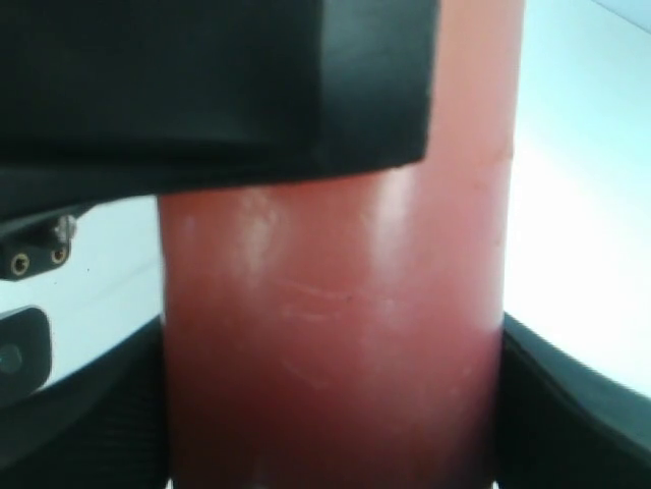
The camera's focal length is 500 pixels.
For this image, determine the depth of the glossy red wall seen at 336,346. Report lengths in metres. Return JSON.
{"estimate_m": 0.074}
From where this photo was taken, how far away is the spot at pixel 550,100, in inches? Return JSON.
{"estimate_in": 15.5}
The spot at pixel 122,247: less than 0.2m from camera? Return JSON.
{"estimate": false}
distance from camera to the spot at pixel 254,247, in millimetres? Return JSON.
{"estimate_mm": 74}
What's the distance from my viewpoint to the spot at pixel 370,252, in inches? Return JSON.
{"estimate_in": 2.9}
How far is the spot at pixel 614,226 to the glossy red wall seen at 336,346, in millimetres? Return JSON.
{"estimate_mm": 320}
